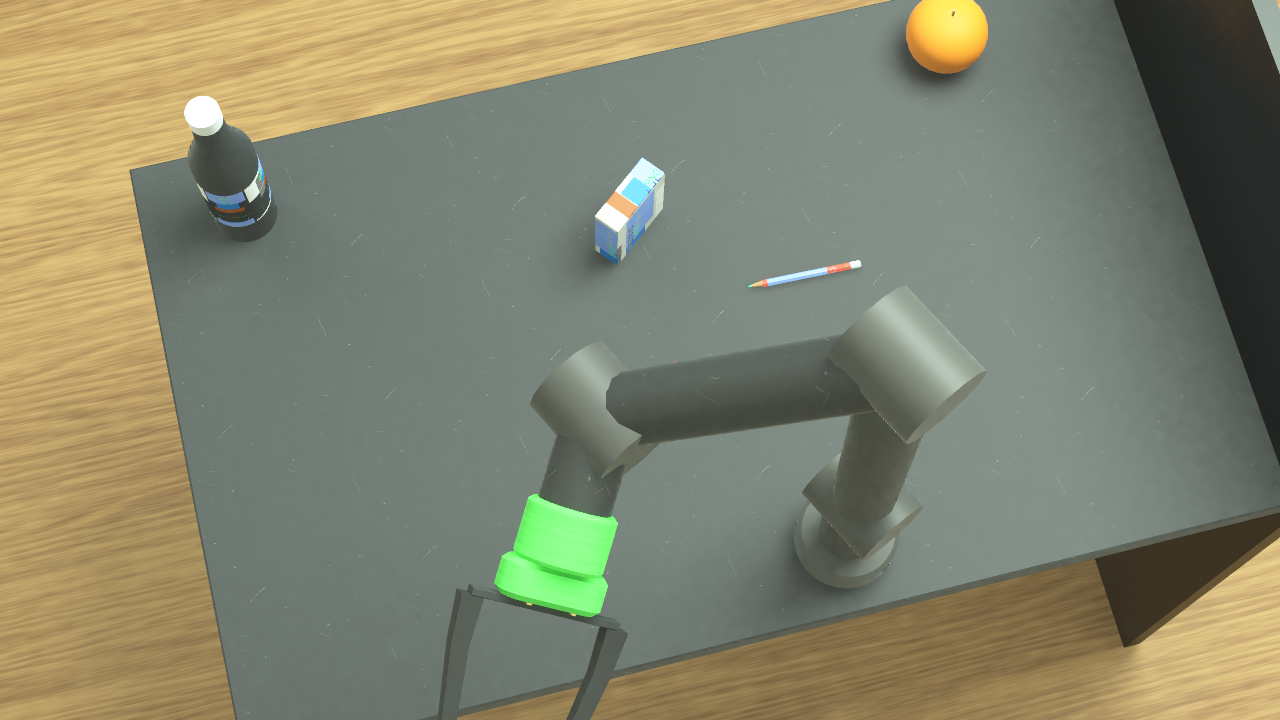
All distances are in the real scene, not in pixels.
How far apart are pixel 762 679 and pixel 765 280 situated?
2.442 ft

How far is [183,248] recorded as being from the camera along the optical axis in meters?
2.014

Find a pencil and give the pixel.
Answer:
(807,274)

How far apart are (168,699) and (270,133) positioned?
2.477 feet

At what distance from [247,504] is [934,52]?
2.553 feet

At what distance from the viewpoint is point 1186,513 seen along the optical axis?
6.390ft

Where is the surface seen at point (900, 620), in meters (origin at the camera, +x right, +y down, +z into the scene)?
(0.322, 0.322, 2.610)

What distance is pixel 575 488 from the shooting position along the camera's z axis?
149.0 cm

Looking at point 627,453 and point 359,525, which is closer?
point 627,453

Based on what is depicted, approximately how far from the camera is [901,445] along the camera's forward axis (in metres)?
1.488

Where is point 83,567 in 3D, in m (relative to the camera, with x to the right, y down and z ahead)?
(-0.690, 0.257, 2.615)

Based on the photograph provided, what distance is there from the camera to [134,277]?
273.4cm

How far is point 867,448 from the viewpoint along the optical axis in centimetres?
151.8

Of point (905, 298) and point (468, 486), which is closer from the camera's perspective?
point (905, 298)

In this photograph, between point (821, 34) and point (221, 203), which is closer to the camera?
point (221, 203)

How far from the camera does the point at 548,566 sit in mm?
1486

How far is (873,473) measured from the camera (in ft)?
5.175

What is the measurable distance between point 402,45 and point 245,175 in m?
0.987
